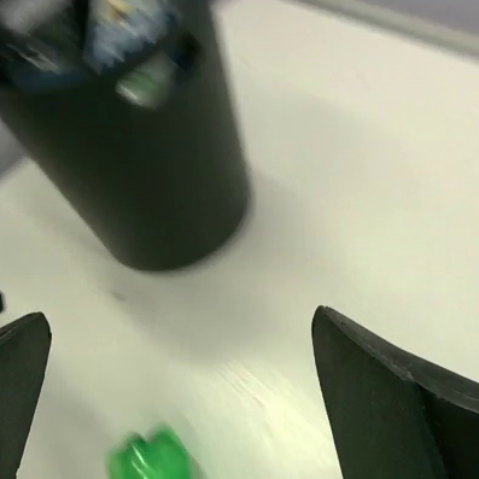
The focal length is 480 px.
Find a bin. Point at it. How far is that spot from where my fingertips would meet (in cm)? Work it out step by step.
Where the fingertips would meet: pixel (179, 321), depth ~ 14.9 cm
Bin: pixel (159, 171), depth ~ 36.5 cm
Forward = object depth - fingertip depth = 36.5 - 14.9 = 21.6 cm
Right of the fingertips ~ -2.3 cm
Down from the fingertips ~ -8.6 cm
Distance = sqrt(forward**2 + right**2 + down**2) = sqrt(21.6**2 + (-2.3)**2 + (-8.6)**2) = 23.4 cm
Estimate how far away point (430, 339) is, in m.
0.391
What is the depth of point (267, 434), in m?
0.384
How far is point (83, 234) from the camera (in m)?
0.558
